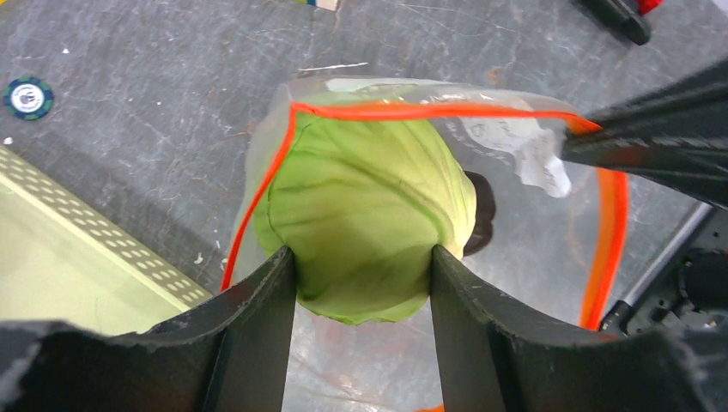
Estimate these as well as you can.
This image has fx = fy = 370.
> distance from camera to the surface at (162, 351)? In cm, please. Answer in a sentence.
In camera coordinates, the surface at (162, 351) has a depth of 4.9 cm.
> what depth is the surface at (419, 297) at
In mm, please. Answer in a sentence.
From where the picture was taken, the surface at (419, 297) is about 141 mm away.
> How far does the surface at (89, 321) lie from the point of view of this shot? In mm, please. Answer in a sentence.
The estimated depth of the surface at (89, 321) from the camera is 336 mm.
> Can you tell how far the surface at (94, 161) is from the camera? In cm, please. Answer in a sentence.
The camera is separated from the surface at (94, 161) by 34.5 cm.
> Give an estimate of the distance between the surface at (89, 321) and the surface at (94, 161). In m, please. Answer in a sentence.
Going straight from the surface at (89, 321) to the surface at (94, 161) covers 0.148 m.
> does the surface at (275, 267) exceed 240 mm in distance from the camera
no
